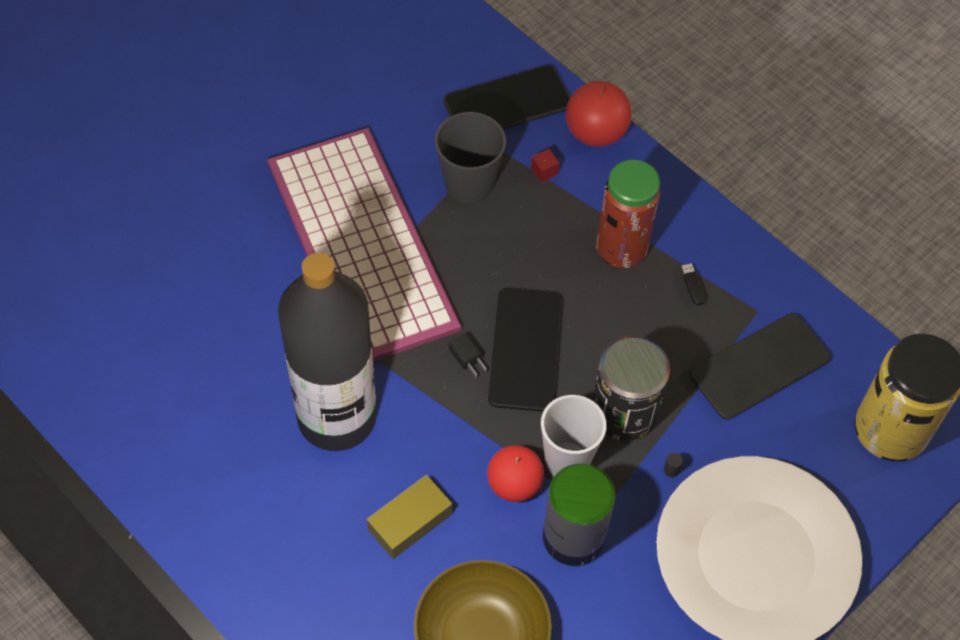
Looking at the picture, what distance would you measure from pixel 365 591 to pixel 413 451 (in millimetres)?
167

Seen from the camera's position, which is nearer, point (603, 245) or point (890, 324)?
point (603, 245)

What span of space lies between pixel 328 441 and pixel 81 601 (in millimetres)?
536

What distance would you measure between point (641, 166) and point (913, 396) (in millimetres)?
387

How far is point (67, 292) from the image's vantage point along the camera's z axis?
1792 millimetres

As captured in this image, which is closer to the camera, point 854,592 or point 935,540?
point 854,592

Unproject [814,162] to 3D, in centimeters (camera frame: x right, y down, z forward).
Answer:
(59.4, -28.0, 276.7)

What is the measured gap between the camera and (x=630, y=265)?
181.6 centimetres

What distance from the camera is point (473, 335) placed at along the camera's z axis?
1.775m

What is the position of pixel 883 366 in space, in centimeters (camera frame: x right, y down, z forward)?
(41.9, 4.8, 161.7)

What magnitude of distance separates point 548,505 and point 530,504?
0.109 m

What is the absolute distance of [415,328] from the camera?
175.8cm

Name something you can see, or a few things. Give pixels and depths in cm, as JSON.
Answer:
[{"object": "USB stick", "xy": [693, 285], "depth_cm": 180.4}, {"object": "bottle", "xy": [329, 355], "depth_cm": 151.2}]

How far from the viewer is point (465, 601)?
1.612 m

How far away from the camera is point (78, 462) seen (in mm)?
1686

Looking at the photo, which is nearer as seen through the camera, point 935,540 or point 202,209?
point 202,209

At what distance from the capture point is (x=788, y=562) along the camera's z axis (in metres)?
1.643

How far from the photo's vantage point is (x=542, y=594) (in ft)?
5.199
